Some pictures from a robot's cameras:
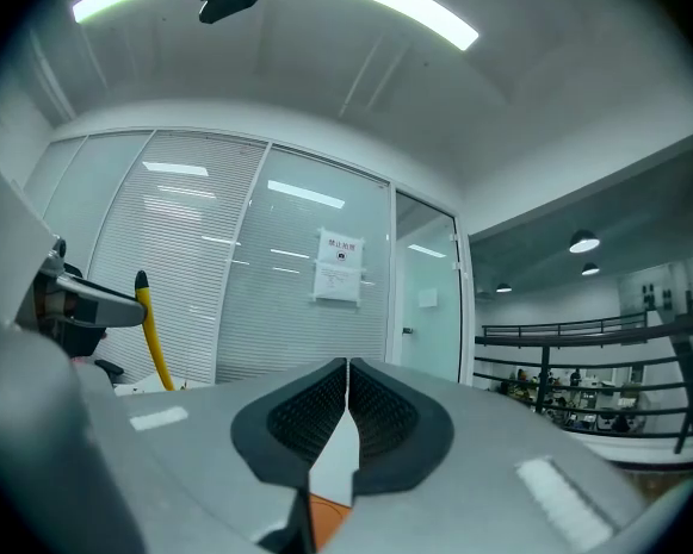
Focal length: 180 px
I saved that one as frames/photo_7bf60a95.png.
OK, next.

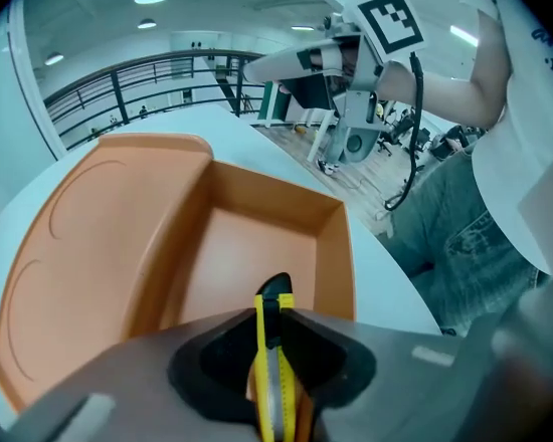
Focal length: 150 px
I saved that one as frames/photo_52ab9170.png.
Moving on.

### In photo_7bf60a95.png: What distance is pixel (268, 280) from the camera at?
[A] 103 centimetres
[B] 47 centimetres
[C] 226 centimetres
A

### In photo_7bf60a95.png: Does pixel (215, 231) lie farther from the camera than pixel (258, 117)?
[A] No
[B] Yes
A

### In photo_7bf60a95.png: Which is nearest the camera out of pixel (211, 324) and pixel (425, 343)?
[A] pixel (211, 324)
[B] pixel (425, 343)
A

